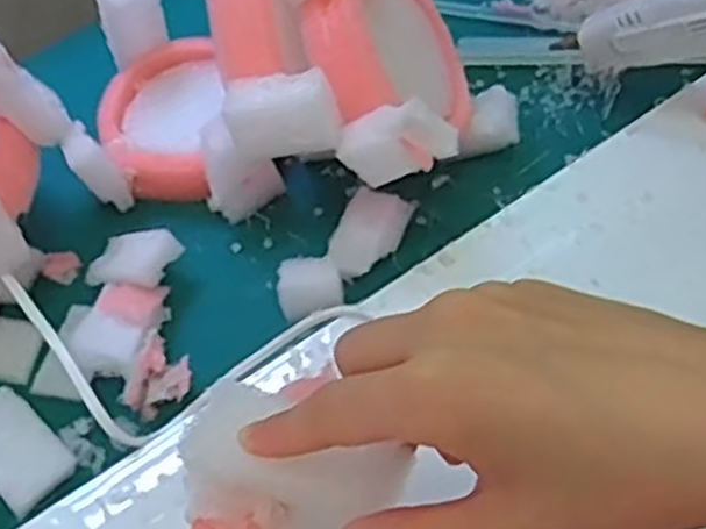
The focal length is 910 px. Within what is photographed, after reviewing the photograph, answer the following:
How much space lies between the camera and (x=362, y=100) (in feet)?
1.33

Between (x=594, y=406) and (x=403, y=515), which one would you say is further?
(x=403, y=515)

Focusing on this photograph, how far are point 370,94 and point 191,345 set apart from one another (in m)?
0.15

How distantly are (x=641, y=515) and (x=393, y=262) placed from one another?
10.58 inches

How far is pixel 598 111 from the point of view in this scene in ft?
1.65

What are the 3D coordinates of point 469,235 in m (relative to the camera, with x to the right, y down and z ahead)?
(0.058, -0.015, 0.454)

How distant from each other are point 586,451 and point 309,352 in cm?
24.2

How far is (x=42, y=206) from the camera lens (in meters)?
0.47

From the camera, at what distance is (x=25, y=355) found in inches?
17.74

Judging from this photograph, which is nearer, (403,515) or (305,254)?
(403,515)

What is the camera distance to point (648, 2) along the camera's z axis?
1.425 feet

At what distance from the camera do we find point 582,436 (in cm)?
19.7

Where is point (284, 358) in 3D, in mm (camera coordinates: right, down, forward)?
(-32, 44, 429)

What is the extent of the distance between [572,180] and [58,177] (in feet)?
0.87

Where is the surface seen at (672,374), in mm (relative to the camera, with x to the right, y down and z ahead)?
(71, 24, 200)

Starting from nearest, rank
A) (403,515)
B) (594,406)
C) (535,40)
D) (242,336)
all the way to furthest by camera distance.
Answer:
(594,406)
(403,515)
(242,336)
(535,40)

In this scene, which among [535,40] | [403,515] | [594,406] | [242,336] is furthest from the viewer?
[535,40]

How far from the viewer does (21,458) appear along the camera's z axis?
0.41m

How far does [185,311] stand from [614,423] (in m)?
0.29

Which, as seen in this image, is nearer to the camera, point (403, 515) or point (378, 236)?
point (403, 515)

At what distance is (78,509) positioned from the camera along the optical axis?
39.3cm

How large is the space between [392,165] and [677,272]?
152 millimetres

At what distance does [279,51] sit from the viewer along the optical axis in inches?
16.31
